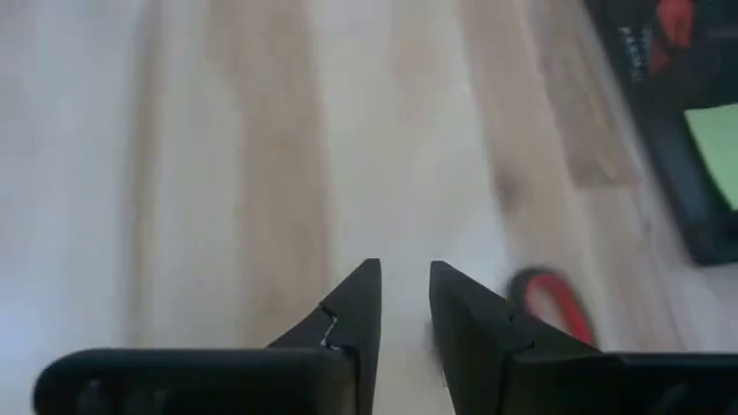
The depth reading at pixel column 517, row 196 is 19.3 cm.
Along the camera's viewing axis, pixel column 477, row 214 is 19.0 cm out.
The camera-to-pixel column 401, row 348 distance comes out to 17.1 cm.
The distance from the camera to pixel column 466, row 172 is 19.6 cm.
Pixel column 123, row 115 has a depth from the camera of 20.0 cm.
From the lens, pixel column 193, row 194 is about 18.9 cm away.
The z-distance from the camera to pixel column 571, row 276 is 18.3 cm.
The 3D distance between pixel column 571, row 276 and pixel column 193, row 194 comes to 19.2 cm.
